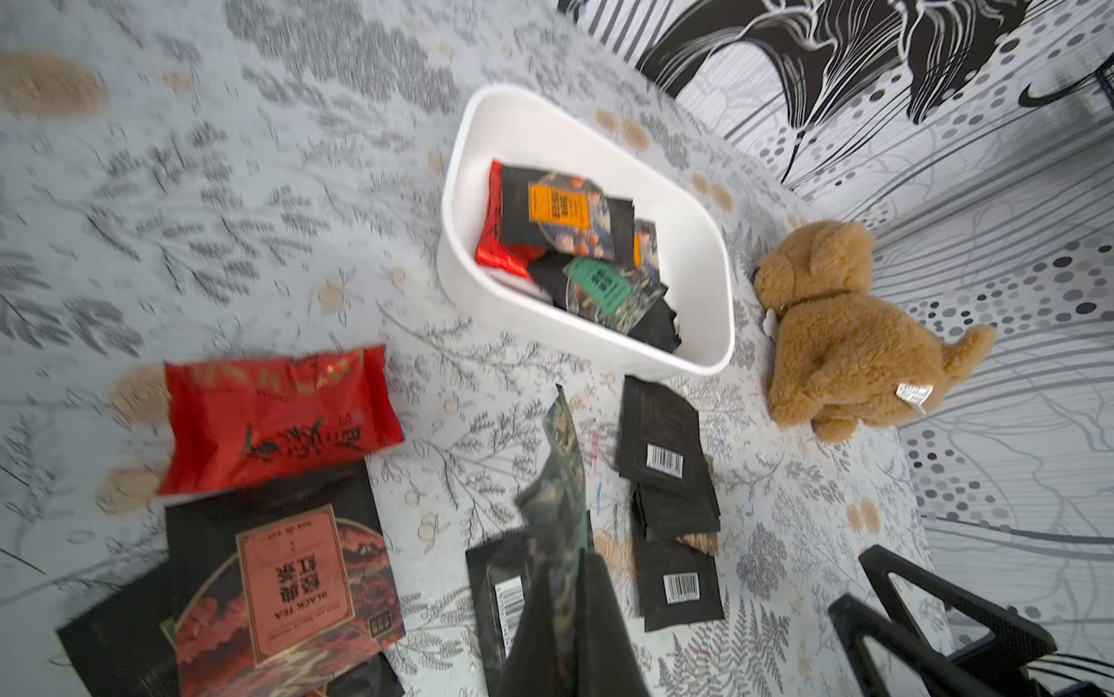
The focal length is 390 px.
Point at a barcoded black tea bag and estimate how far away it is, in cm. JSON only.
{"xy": [659, 456], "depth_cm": 31.4}
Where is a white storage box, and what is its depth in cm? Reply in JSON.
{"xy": [516, 129], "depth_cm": 30.3}
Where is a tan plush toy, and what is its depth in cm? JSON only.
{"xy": [856, 352], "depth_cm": 37.6}
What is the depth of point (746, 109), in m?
0.55
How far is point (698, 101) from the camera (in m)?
0.54
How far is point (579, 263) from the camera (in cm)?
30.5
